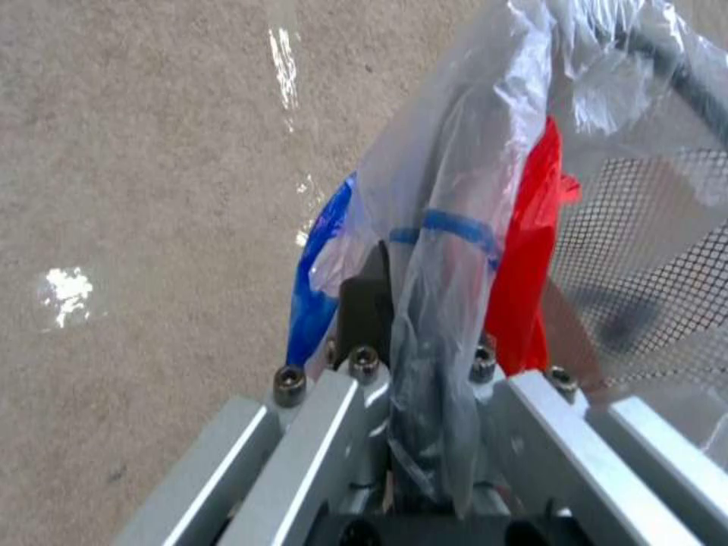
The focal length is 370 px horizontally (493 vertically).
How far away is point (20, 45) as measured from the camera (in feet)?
1.171

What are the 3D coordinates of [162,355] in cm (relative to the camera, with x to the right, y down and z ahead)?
(-19.6, 6.2, 35.4)

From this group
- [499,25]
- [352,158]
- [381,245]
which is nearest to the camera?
[499,25]

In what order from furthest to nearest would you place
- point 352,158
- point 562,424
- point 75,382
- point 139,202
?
1. point 352,158
2. point 139,202
3. point 75,382
4. point 562,424

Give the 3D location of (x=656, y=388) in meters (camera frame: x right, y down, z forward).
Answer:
(0.148, 0.046, 0.187)

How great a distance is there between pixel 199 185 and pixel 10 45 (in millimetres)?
192

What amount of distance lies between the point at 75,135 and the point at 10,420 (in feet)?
0.663

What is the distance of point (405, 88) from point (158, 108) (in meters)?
0.336

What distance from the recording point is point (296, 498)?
0.204ft

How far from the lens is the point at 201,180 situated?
40.5 cm

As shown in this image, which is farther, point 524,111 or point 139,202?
point 139,202

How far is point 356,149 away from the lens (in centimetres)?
50.0

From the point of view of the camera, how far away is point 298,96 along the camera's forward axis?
0.479 m

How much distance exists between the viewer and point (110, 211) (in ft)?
1.180

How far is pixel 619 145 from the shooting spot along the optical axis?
13.1 cm

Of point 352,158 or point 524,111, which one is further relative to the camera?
point 352,158

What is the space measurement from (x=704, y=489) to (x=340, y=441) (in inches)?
2.54

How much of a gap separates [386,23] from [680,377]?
52.4cm

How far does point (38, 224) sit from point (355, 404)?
391 millimetres

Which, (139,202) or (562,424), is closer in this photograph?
(562,424)

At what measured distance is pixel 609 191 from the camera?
0.537 ft

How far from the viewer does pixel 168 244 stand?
377 millimetres

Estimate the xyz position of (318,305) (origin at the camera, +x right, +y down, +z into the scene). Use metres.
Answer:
(-0.019, 0.011, 0.152)
